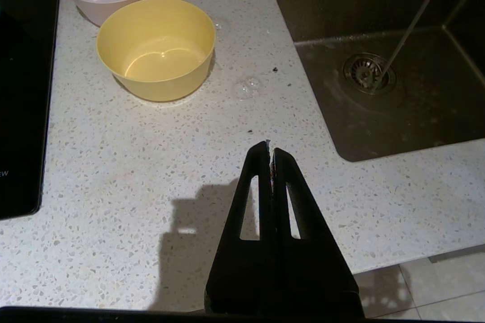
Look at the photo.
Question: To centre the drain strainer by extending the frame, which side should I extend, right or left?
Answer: right

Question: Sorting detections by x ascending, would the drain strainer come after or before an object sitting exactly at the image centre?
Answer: after

